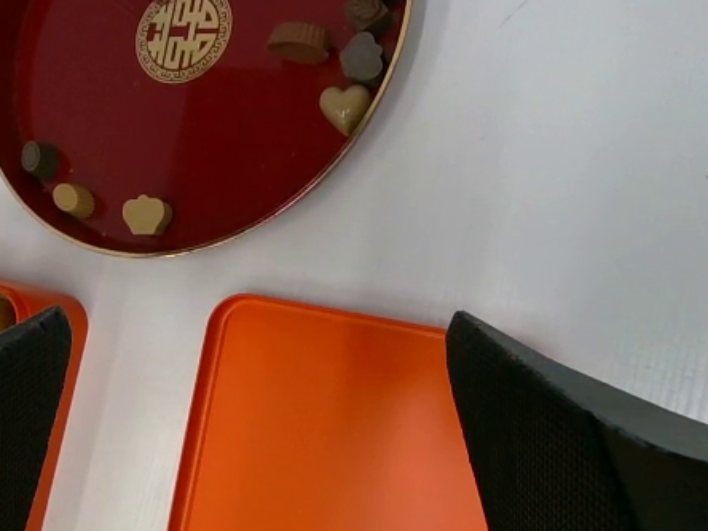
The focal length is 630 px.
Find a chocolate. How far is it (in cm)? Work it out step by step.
Location: (297, 39)
Opposite edges: (270, 38), (330, 48)
Size in the image = √((330 - 270)² + (48 - 38)²) = 61 px
Physical size ≈ 3.5 cm
Distance from the camera = focal length × physical size / size in the image = 630 × 3.5 / 61 = 36.1 cm
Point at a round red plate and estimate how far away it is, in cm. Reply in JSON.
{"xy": [233, 137], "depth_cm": 37.7}
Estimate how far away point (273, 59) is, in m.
0.374
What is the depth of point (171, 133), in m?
0.394
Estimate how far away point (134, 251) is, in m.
0.369
